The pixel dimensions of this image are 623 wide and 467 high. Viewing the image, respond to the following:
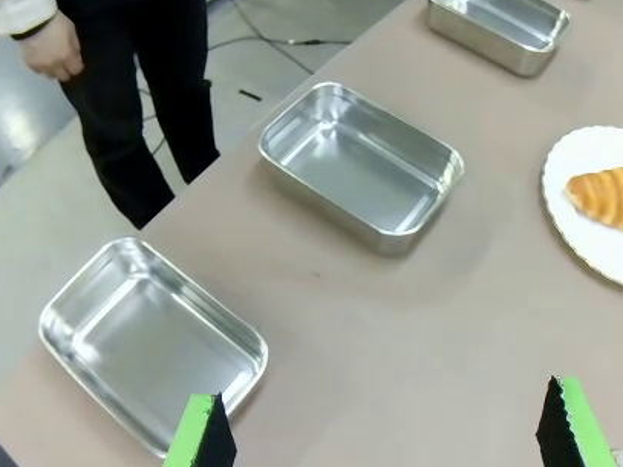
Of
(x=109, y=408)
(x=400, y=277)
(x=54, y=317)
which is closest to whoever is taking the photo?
(x=109, y=408)

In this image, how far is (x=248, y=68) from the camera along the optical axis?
193.4 centimetres

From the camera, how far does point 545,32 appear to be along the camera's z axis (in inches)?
27.85

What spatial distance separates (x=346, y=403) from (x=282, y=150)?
0.874 ft

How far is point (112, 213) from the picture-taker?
1.642 meters

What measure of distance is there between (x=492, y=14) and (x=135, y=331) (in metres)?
0.635

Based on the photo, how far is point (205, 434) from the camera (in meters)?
0.119

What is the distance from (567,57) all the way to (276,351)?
0.570 meters

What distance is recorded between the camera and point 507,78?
67.2 cm

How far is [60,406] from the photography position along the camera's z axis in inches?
17.86

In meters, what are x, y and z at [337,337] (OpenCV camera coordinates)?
(0.023, 0.093, 0.493)

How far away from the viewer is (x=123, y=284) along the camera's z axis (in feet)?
1.653

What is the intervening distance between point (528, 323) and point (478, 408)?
10.0 cm

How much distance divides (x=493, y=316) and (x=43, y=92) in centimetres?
194.5

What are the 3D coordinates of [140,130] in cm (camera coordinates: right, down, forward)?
(-38.2, -22.8, 118.4)

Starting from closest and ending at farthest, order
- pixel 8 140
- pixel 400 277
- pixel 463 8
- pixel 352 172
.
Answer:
pixel 400 277 → pixel 352 172 → pixel 463 8 → pixel 8 140

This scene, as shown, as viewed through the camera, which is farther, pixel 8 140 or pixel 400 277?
pixel 8 140

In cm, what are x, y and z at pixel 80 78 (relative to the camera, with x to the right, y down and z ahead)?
(-43.7, -29.2, 96.1)

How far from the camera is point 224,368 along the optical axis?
18.61 inches

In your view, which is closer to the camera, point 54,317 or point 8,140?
point 54,317

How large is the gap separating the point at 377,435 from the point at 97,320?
27.5cm

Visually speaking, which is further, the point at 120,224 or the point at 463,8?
the point at 120,224

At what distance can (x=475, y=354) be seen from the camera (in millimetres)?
484
